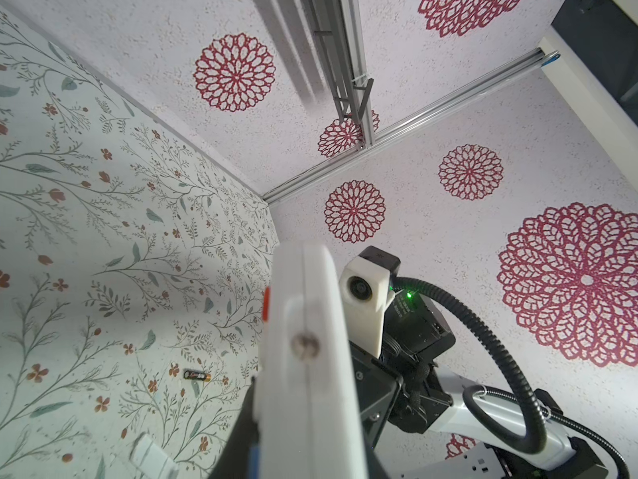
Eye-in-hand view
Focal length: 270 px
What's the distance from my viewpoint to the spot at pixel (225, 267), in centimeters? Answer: 53.8
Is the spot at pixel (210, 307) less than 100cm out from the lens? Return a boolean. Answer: True
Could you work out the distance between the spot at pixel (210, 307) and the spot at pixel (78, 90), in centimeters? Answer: 35.4
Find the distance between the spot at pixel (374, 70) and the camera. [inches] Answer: 26.1
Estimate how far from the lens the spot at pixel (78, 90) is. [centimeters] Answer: 34.8
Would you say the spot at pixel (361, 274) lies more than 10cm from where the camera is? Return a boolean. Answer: True
